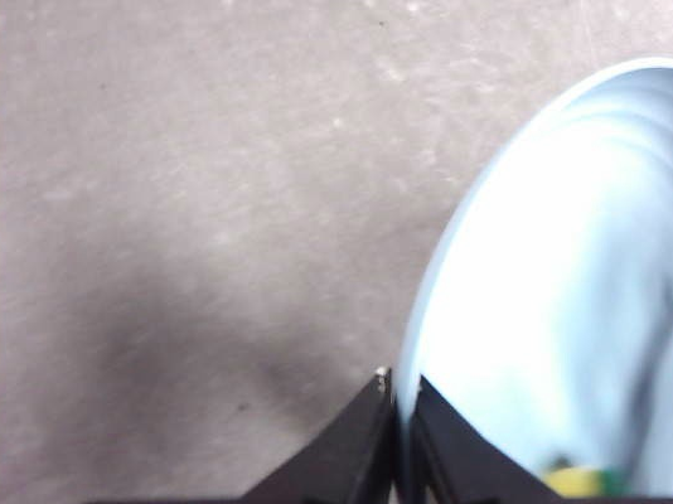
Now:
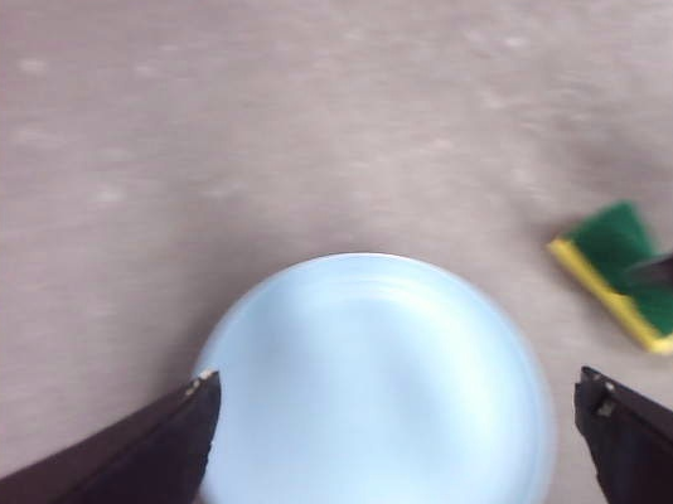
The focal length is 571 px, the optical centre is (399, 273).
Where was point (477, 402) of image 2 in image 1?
hidden
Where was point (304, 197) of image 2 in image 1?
[173, 193]
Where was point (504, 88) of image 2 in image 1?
[404, 59]
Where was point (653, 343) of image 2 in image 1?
hidden
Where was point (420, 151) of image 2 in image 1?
[311, 133]
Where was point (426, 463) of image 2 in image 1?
hidden
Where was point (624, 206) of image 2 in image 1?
hidden
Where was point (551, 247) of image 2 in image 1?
hidden
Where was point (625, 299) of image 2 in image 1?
hidden
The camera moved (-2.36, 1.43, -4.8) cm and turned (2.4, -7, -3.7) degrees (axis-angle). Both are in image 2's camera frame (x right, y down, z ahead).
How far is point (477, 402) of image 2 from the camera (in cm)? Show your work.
Same point in image 1: hidden, so can't triangulate
Estimated depth ≈ 35.9 cm
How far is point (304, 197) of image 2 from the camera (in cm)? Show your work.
Same point in image 1: (173, 193)
Lens distortion: small
Without the rotation = (173, 193) rotated by (-2.4, 7, 3.7) degrees = (256, 208)
Disparity in x = 256 - 304 = -48 px
Pixels from centre = 256 - 399 = -143 px
Depth = (focal length × move right - pixels from centre × move ahead) / disparity = (571 × (-2.36) - (-143) × (-4.8)) / (-48) = (-1347.56 - 686.4) / (-48) = -2033.96 / (-48) = 42.4 cm
